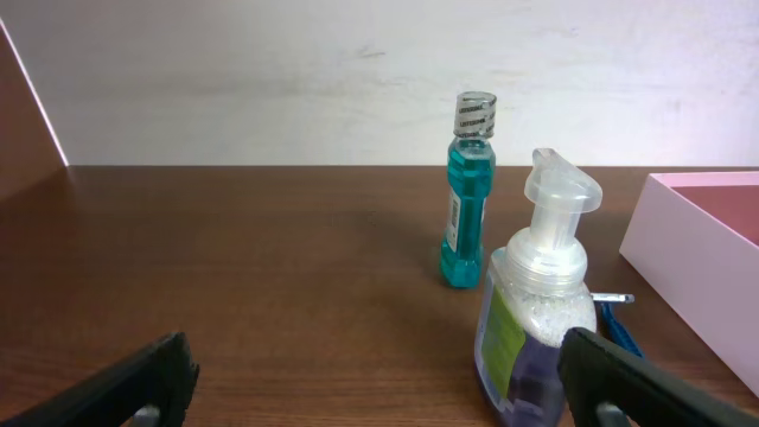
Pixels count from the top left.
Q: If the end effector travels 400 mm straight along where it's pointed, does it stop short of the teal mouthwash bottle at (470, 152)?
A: no
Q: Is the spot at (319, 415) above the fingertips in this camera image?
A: no
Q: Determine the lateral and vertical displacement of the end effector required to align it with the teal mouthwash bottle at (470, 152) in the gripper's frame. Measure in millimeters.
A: right by 73, down by 21
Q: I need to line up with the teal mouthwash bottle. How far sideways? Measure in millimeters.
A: right by 73
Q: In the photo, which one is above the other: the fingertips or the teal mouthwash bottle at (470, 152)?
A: the teal mouthwash bottle at (470, 152)
